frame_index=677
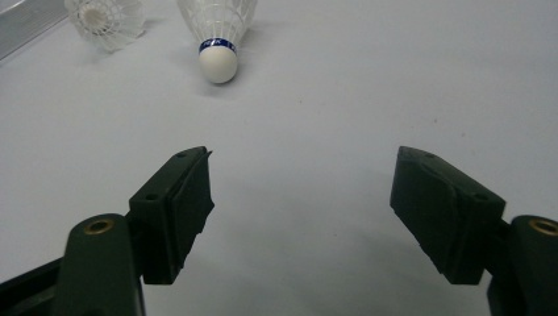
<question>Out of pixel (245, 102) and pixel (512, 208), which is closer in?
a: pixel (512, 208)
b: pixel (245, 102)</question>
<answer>a: pixel (512, 208)</answer>
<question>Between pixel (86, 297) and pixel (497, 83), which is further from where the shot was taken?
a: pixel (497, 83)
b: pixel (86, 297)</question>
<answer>a: pixel (497, 83)</answer>
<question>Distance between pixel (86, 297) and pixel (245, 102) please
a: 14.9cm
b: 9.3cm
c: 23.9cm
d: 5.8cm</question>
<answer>a: 14.9cm</answer>
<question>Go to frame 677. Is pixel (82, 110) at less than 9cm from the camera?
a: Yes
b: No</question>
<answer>b: No</answer>
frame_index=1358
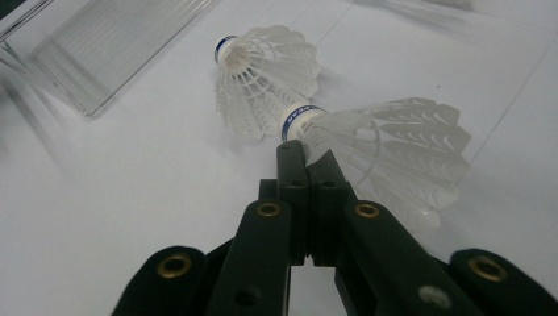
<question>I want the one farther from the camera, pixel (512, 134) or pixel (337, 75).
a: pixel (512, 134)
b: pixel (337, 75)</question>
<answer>b: pixel (337, 75)</answer>
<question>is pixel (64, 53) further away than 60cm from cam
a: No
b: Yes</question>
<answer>a: No</answer>
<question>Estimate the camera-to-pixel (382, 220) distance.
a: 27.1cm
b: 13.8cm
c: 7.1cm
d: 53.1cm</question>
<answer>c: 7.1cm</answer>
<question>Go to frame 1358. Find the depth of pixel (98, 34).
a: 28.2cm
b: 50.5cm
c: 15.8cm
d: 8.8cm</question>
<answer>a: 28.2cm</answer>
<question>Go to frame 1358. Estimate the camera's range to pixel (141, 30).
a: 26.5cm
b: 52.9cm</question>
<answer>a: 26.5cm</answer>
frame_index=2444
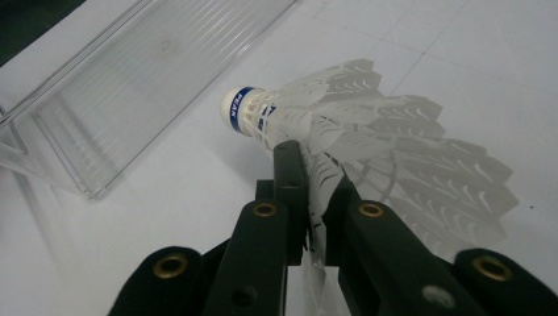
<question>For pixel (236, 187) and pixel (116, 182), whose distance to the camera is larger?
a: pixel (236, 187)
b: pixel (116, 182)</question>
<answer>b: pixel (116, 182)</answer>
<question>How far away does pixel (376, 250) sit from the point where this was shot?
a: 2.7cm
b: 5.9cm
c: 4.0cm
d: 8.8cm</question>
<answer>b: 5.9cm</answer>
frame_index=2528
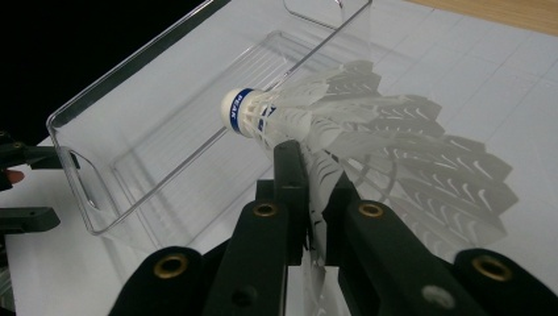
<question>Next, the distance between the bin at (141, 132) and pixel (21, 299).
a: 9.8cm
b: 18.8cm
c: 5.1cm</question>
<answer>b: 18.8cm</answer>
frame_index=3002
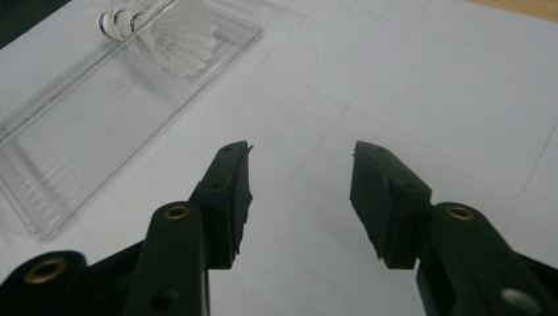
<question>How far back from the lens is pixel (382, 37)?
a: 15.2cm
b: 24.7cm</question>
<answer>b: 24.7cm</answer>
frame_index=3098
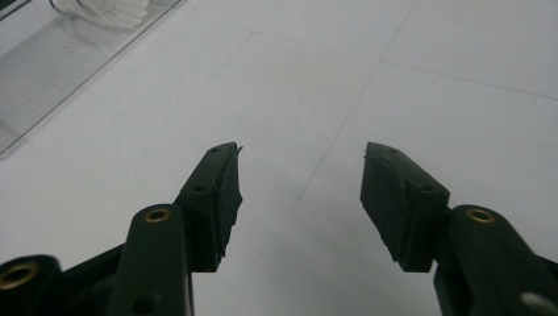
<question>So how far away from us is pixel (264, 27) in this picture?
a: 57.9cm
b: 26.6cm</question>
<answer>b: 26.6cm</answer>
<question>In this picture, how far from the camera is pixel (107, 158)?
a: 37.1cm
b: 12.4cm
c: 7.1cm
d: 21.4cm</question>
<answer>d: 21.4cm</answer>
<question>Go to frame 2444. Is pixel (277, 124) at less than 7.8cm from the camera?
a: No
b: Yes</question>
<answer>a: No</answer>
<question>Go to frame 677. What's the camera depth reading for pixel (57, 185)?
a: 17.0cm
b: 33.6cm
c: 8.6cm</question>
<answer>a: 17.0cm</answer>
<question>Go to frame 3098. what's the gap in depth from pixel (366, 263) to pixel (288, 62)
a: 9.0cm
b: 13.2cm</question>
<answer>a: 9.0cm</answer>
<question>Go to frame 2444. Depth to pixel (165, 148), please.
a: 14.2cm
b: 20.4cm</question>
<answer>b: 20.4cm</answer>
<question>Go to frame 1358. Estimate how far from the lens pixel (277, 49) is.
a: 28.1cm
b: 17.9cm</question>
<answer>b: 17.9cm</answer>
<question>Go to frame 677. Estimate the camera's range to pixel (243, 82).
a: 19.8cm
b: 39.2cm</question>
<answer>a: 19.8cm</answer>
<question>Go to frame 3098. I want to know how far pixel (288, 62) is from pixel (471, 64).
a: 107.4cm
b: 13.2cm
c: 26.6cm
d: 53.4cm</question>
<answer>b: 13.2cm</answer>
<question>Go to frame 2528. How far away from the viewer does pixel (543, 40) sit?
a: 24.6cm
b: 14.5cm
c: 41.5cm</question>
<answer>a: 24.6cm</answer>
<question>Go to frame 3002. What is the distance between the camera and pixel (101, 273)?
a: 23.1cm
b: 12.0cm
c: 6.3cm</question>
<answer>c: 6.3cm</answer>
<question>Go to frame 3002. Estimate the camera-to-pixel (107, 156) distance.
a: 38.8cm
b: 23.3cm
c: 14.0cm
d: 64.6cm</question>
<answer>b: 23.3cm</answer>
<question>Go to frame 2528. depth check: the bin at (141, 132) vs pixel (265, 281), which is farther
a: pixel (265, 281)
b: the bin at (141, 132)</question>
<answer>b: the bin at (141, 132)</answer>
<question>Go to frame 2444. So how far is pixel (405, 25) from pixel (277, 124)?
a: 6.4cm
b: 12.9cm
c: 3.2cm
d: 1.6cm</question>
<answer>b: 12.9cm</answer>
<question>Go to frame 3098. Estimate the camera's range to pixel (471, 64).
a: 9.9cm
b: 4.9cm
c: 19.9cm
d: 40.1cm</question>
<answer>c: 19.9cm</answer>
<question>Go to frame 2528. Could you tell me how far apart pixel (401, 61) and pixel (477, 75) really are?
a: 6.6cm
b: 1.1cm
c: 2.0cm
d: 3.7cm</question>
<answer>a: 6.6cm</answer>
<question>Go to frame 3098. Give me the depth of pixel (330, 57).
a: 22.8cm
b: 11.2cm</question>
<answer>a: 22.8cm</answer>
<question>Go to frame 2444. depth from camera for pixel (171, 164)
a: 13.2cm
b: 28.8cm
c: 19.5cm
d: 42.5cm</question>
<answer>c: 19.5cm</answer>
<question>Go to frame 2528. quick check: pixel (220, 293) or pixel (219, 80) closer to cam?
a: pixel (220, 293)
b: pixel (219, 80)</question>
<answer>a: pixel (220, 293)</answer>
